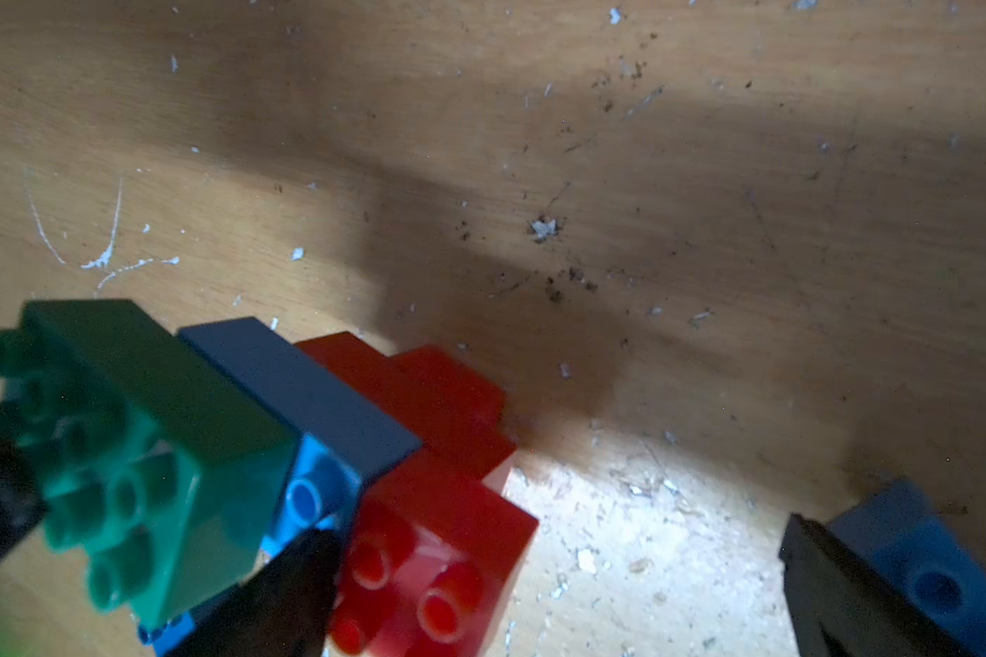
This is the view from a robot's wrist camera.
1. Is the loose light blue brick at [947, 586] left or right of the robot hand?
right
